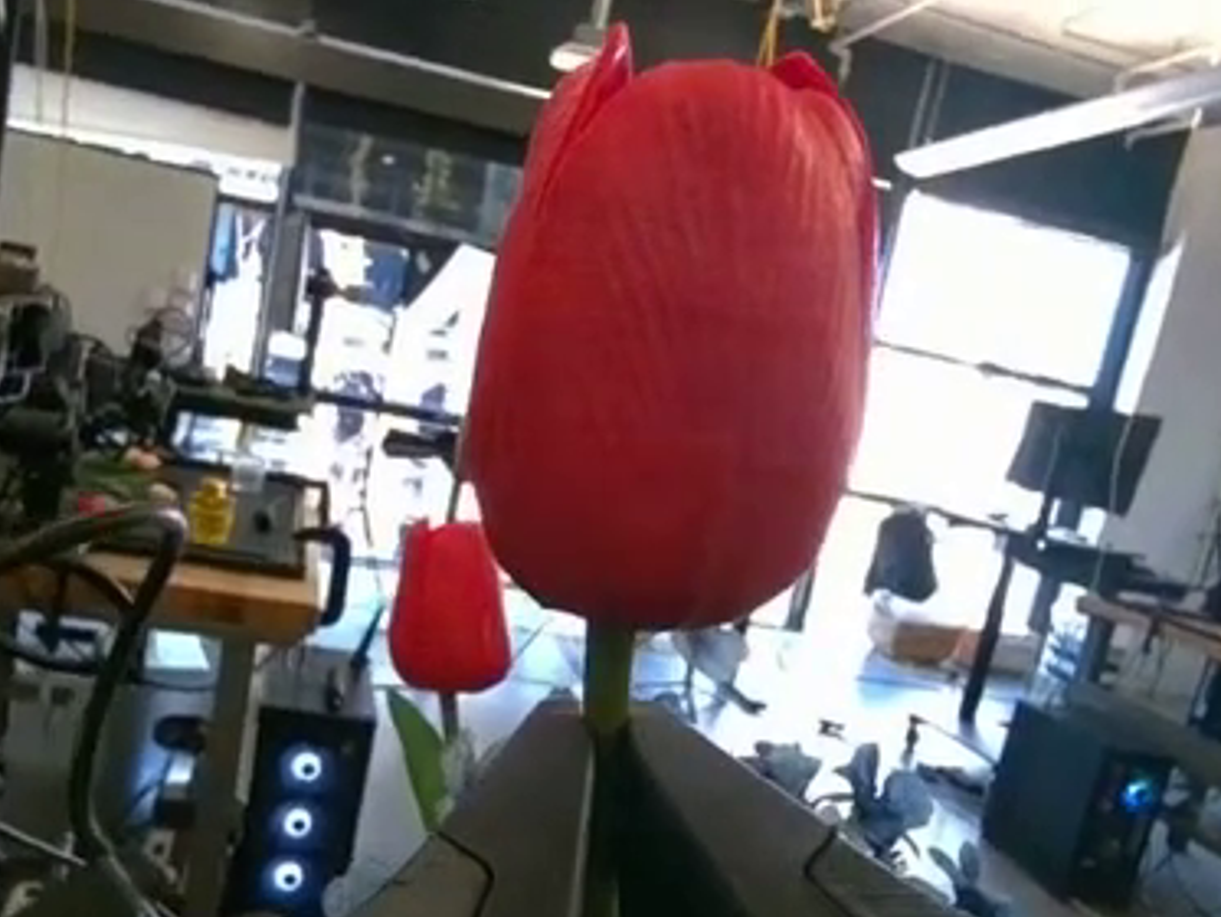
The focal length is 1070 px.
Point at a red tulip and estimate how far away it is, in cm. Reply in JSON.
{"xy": [679, 335], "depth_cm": 9.1}
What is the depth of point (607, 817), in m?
0.097
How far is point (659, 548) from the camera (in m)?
0.094
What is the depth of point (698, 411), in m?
0.092
